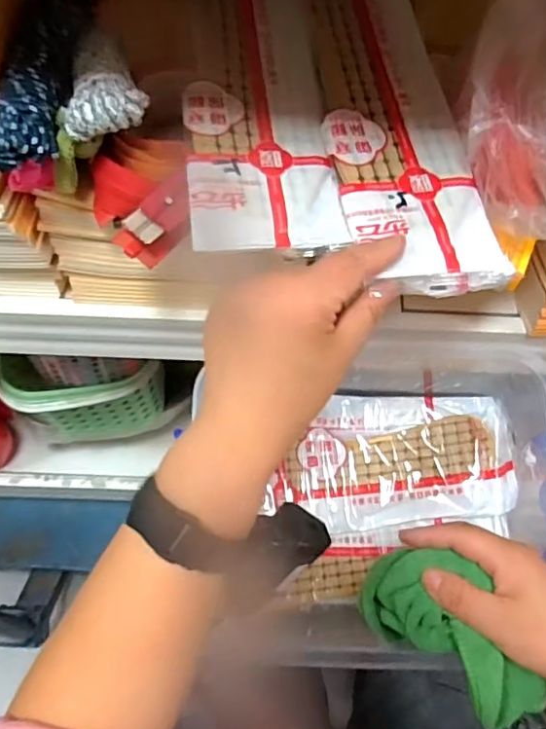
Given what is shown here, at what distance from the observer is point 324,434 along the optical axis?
540 millimetres

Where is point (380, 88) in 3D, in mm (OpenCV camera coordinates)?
(72, -184, 378)

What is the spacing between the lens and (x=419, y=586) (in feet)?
1.24

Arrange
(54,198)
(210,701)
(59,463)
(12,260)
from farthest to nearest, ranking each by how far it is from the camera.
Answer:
(59,463) → (210,701) → (12,260) → (54,198)

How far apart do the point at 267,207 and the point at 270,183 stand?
2.1 cm

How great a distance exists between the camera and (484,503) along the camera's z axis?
52.0cm

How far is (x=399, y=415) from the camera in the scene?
1.848ft

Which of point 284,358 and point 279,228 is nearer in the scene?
point 284,358

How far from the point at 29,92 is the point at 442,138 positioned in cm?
24.9

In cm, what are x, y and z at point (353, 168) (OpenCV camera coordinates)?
(5.1, -12.1, 35.1)

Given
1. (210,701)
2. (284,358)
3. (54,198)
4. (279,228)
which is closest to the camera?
(284,358)

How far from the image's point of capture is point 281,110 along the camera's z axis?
1.220 ft

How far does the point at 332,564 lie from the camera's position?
1.666 feet

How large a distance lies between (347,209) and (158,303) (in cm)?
18.5

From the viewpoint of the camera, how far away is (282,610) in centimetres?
47.9

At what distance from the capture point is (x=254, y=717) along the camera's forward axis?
46.7 centimetres

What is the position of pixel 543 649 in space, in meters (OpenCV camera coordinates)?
(0.165, 0.174, 0.328)

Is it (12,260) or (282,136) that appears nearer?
(282,136)

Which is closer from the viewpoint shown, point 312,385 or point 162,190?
point 312,385

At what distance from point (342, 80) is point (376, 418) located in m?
0.31

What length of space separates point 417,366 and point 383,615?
10.26 inches

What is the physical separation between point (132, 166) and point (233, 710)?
1.430ft

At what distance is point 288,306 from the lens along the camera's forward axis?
0.897 feet
